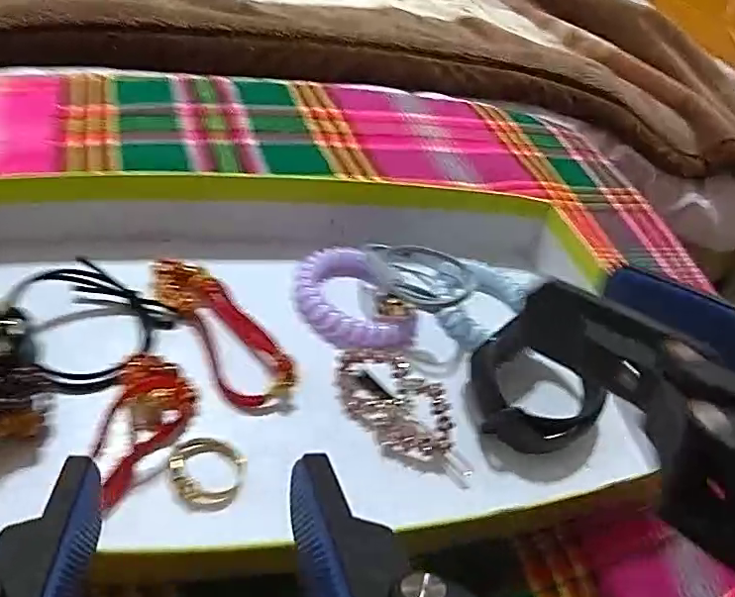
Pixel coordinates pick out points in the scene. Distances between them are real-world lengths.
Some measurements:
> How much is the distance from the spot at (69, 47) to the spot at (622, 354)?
18.3 inches.
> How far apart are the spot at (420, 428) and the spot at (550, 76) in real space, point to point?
20.4 inches.
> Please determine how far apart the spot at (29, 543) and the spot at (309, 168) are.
10.5 inches.
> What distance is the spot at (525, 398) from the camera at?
9.6 inches.
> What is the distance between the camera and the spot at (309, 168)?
12.6 inches.
